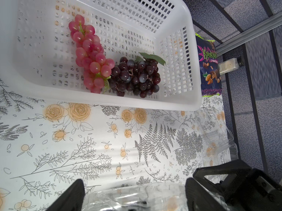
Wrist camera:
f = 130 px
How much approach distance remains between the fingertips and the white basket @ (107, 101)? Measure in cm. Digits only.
9.4
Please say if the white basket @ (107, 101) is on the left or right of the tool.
left
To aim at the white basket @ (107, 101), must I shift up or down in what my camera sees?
up
